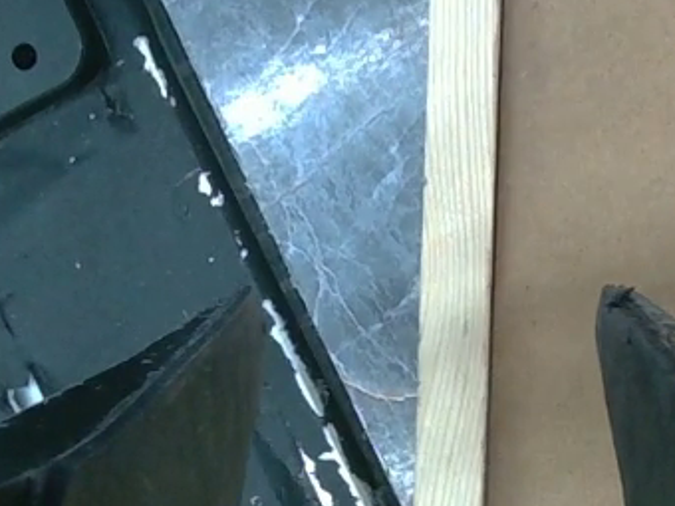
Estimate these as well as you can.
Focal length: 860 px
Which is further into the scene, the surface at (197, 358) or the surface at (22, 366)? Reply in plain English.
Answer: I'd go with the surface at (22, 366).
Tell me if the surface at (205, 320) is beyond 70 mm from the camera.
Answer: yes
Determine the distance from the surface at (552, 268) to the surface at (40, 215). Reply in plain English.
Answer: Close to 122 mm.
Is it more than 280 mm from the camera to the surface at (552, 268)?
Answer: no
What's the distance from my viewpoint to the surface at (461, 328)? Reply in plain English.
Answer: 194 mm from the camera.
